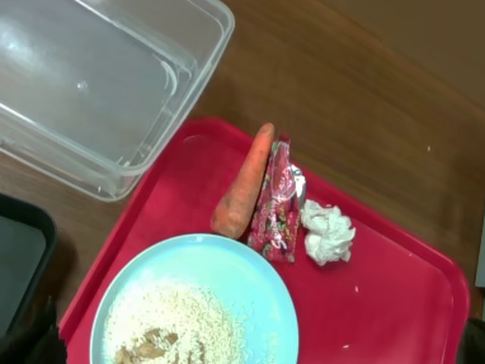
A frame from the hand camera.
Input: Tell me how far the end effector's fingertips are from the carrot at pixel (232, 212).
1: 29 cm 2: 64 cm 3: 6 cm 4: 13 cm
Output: 1
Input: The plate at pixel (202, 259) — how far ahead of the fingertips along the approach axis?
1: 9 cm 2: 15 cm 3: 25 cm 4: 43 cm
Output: 3
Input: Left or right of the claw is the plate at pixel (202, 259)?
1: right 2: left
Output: 2
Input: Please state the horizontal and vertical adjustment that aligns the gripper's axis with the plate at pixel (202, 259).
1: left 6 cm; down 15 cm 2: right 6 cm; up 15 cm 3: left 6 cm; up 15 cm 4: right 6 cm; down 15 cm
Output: 1
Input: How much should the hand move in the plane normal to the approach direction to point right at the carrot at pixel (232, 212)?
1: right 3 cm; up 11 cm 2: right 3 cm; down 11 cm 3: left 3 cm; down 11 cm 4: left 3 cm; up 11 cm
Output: 3
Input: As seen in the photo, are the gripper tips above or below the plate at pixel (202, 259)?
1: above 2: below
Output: 2
